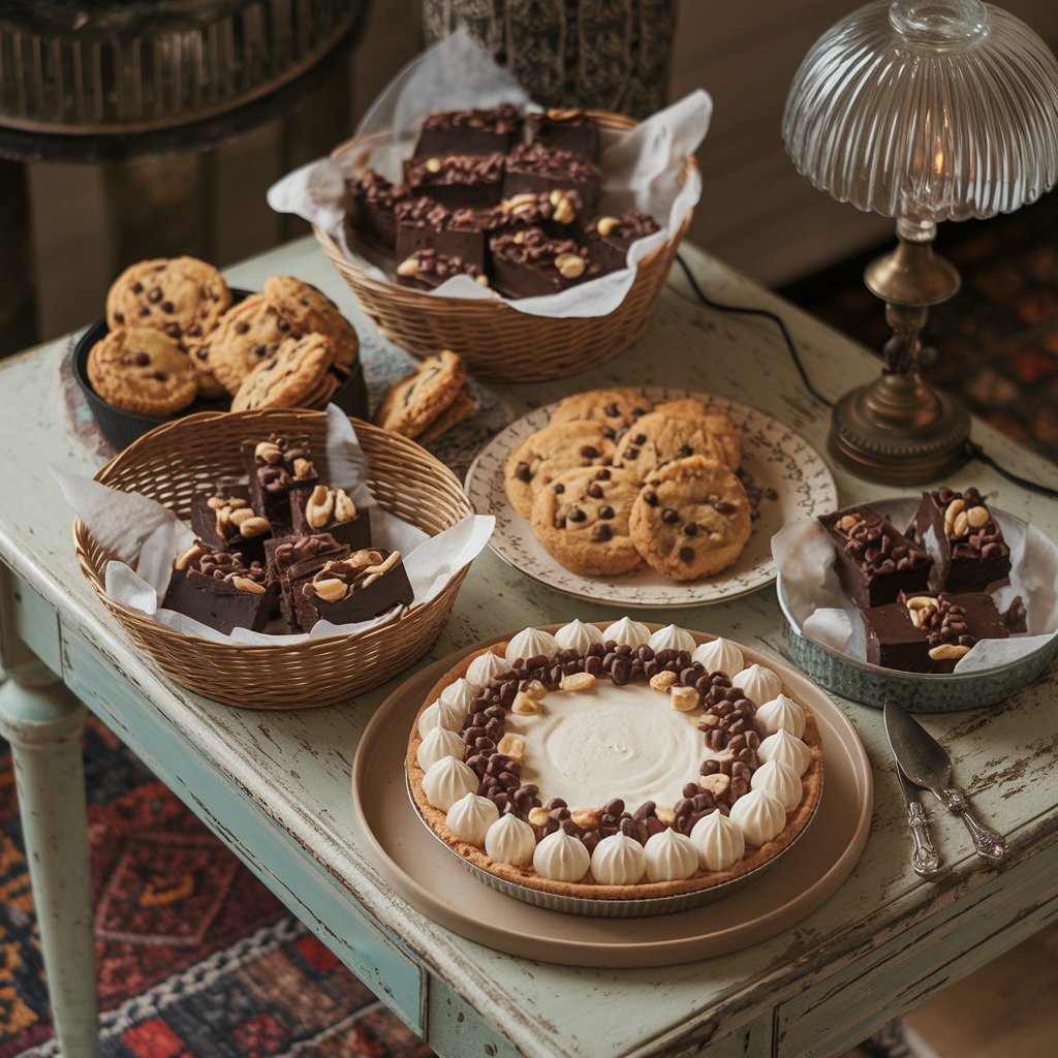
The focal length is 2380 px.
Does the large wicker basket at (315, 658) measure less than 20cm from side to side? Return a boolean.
False
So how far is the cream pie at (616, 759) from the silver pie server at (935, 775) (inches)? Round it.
8in
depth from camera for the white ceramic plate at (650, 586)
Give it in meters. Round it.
1.60m, roughly.
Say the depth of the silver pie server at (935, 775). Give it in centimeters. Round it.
Around 147cm.
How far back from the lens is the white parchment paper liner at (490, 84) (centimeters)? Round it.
That's 200cm.
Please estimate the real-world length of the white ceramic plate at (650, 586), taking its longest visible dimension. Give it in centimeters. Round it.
About 24cm.
